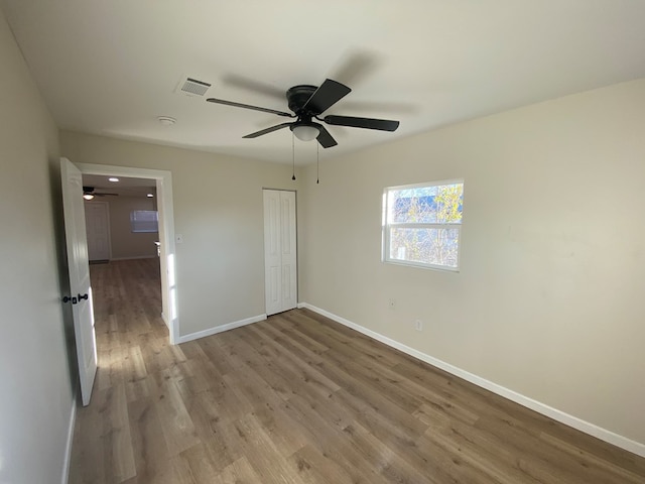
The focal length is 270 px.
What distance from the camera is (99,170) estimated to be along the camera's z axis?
2848mm

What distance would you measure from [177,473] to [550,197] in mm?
3252

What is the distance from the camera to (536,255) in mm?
2164

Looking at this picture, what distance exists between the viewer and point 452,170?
2.62 metres

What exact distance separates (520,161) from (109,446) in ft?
12.4

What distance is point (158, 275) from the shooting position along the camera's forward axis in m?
7.26

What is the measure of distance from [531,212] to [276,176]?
10.8ft

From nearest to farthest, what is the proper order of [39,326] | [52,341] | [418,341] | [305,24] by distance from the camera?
[305,24] → [39,326] → [52,341] → [418,341]

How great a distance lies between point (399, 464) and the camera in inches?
68.7

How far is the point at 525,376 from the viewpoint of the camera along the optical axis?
2271mm

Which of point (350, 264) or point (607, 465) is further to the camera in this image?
point (350, 264)

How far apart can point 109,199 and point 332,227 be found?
30.5ft

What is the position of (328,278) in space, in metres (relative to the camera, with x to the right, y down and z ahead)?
(0.09, 0.58, 4.20)

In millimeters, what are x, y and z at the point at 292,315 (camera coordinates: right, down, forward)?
(-489, 1203, 4402)

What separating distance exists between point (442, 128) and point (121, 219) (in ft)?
35.6

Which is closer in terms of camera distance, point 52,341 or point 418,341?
point 52,341

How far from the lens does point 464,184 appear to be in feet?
8.36

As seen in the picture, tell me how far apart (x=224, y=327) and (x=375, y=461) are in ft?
8.90

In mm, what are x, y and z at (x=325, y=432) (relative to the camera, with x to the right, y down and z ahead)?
(19, 1430, 2014)

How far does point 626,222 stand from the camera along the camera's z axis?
179 centimetres

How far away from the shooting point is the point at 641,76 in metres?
1.67

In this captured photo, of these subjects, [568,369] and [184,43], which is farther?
[568,369]

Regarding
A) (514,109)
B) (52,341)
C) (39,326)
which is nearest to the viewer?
(39,326)
